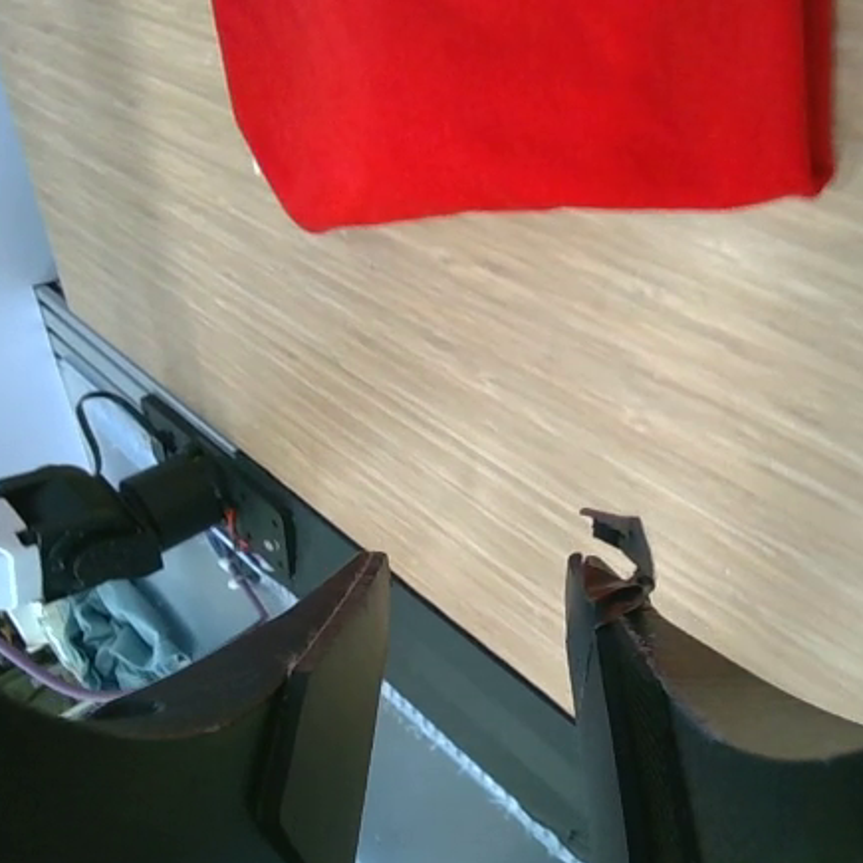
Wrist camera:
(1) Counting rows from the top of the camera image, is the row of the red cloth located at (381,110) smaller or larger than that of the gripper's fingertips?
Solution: smaller
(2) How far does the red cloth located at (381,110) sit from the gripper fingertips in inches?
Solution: 7.7 inches
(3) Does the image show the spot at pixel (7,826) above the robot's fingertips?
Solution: no
